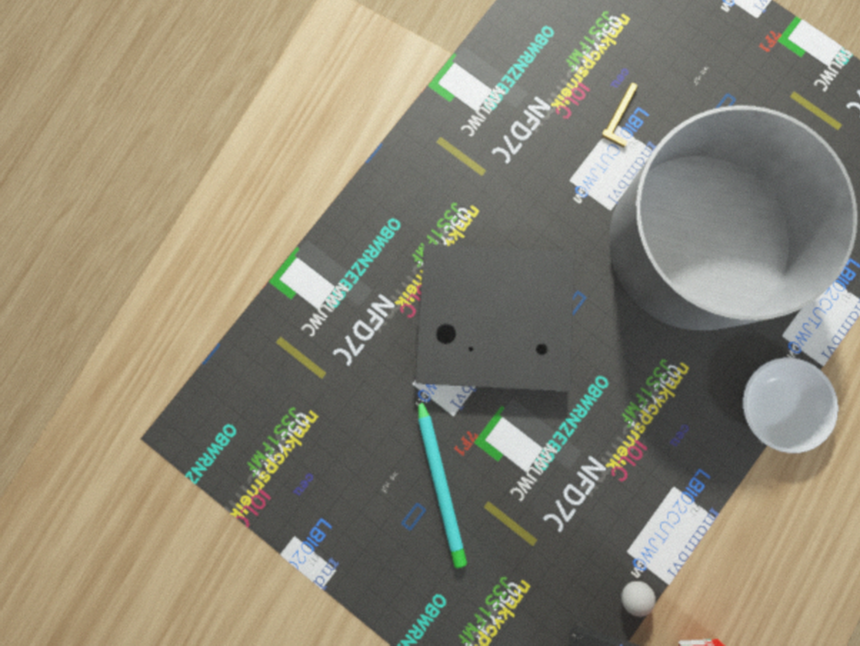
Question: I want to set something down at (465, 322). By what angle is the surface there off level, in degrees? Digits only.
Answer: 0

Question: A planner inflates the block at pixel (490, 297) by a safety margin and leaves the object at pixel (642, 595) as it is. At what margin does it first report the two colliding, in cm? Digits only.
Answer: 16.8

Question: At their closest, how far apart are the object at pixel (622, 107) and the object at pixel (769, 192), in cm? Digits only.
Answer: 2.8

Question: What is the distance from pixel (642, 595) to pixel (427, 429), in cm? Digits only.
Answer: 22.4

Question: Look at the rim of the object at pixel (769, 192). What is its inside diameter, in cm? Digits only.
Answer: 16.1

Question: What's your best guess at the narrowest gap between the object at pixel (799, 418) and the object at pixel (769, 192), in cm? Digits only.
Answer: 3.9

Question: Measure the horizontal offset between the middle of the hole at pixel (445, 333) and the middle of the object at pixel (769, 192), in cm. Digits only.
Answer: 24.6

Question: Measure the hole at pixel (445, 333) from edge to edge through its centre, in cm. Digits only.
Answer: 1.8

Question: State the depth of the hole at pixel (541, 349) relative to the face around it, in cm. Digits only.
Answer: 1.2

